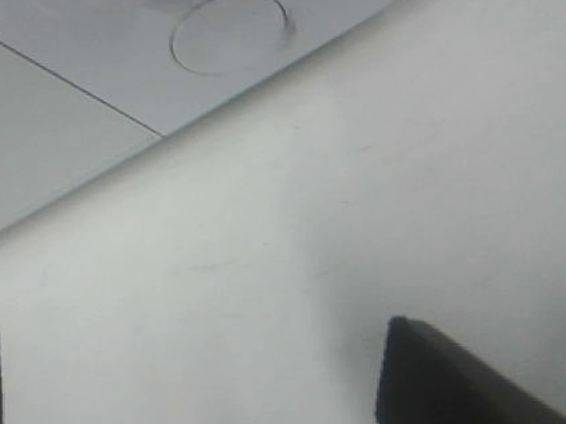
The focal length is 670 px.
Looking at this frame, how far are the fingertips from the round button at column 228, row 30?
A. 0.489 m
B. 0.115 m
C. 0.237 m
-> B. 0.115 m
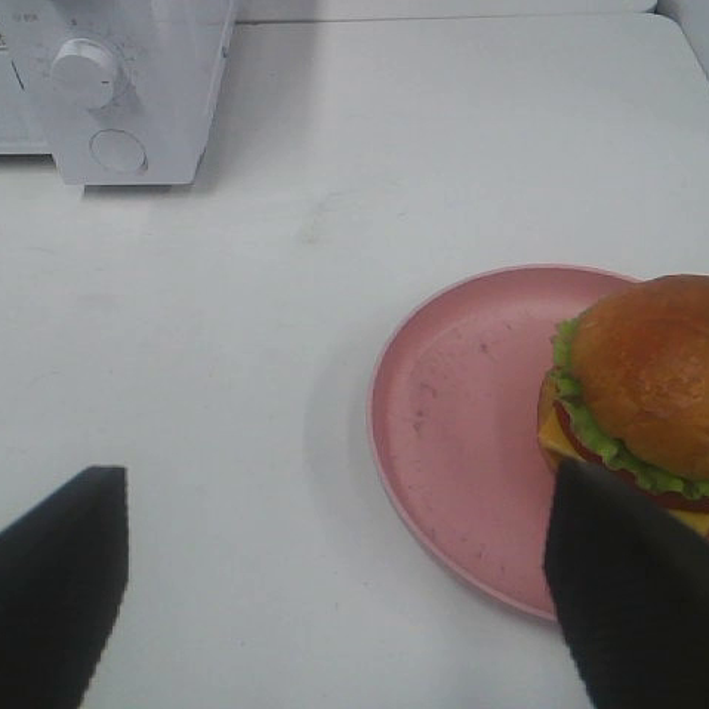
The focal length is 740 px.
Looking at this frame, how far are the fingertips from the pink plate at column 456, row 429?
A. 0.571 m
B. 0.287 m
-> B. 0.287 m
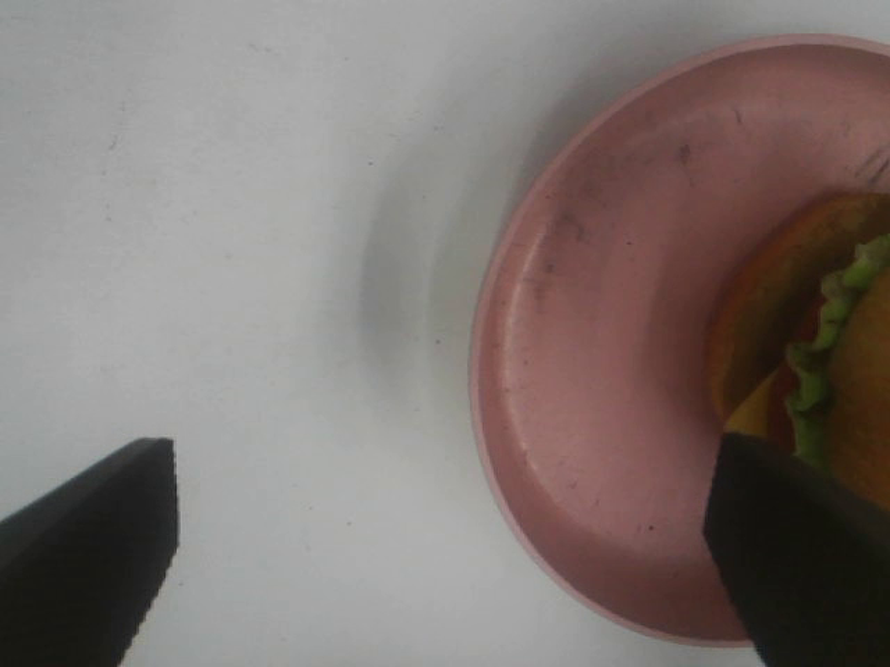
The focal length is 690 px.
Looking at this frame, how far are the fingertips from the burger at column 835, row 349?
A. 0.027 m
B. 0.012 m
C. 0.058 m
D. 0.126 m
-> D. 0.126 m
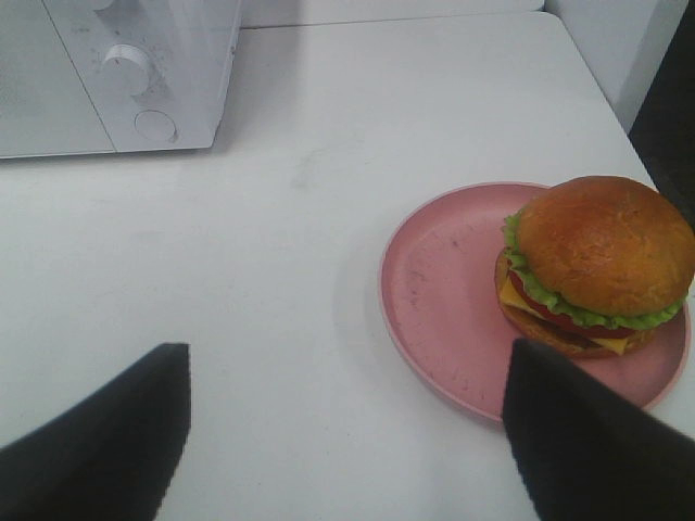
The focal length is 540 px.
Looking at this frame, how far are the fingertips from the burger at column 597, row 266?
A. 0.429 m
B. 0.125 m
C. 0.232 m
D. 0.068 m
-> C. 0.232 m
